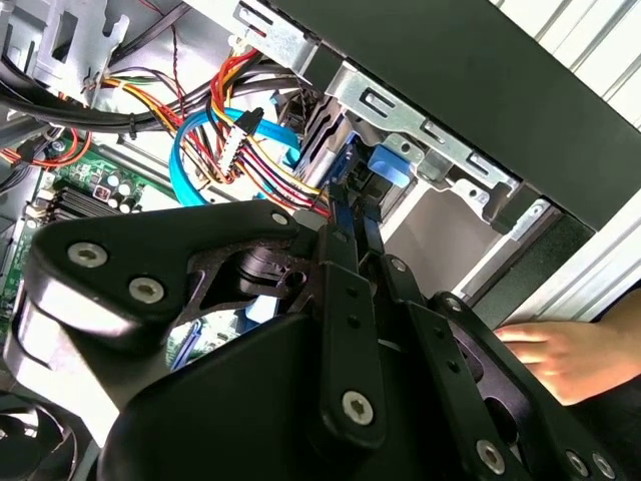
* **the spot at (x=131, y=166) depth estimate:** 303 millimeters
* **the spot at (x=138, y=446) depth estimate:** 52 millimeters
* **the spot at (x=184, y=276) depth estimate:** 76 millimeters
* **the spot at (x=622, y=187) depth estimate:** 149 millimeters
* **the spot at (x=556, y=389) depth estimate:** 388 millimeters
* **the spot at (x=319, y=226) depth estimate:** 126 millimeters
